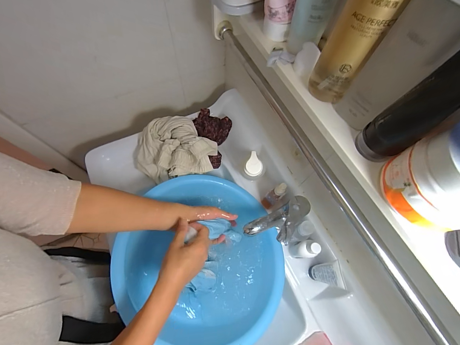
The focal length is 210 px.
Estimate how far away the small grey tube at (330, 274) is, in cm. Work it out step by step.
Edge pixels: (308, 274), (342, 274)
Real size ≈ 7.3 cm
Size in pixels = 342 − 308 = 34 px
Depth = focal length × real size / size in pixels = 210 × 7.3 / 34 = 45.1 cm
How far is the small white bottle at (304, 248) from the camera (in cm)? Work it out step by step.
Edge pixels: (288, 248), (321, 248)
Real size ≈ 7.6 cm
Size in pixels = 321 − 288 = 33 px
Depth = focal length × real size / size in pixels = 210 × 7.6 / 33 = 48.4 cm
